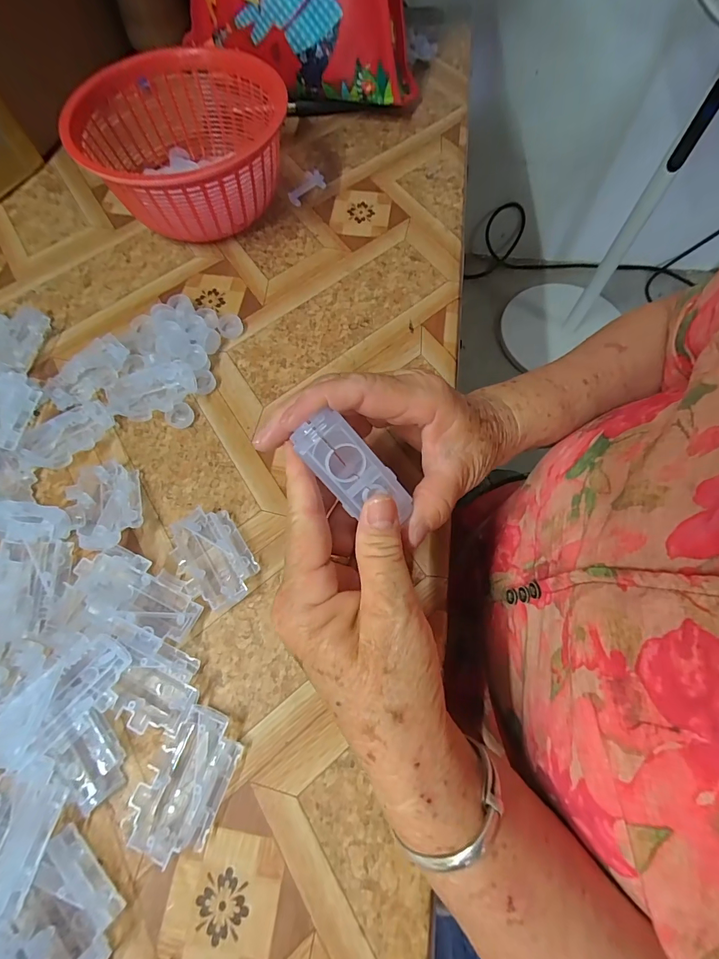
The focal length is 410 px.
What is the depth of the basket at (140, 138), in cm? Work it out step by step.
Edge pixels: (57, 126), (282, 126)
Physical size ≈ 21.1 cm
Size in pixels = 282 - 57 = 225 px
Depth = focal length · physical size / size in pixels = 410 · 21.1 / 225 = 38.4 cm
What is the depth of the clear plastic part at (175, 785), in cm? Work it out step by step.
Edge pixels: (226, 717), (143, 855)
Physical size ≈ 9.0 cm
Size in pixels = √((226 - 143)² + (855 - 717)²) = 161 px
Depth = focal length · physical size / size in pixels = 410 · 9.0 / 161 = 22.9 cm
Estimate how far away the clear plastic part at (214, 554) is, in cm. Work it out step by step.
Edge pixels: (185, 517), (240, 601)
Physical size ≈ 6.8 cm
Size in pixels = √((240 - 185)² + (601 - 517)²) = 100 px
Depth = focal length · physical size / size in pixels = 410 · 6.8 / 100 = 27.9 cm
